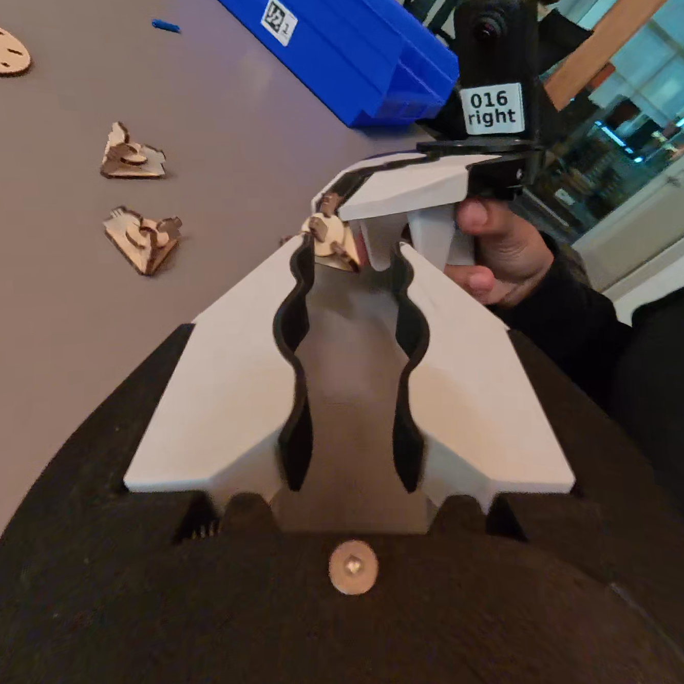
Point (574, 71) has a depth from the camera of 2132 mm.
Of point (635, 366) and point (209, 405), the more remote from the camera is point (635, 366).
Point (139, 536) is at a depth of 62 mm.
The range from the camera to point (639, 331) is 249 mm.
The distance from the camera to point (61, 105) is 212 mm.
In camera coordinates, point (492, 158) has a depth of 189 mm.
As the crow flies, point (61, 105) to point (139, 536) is 247 mm.
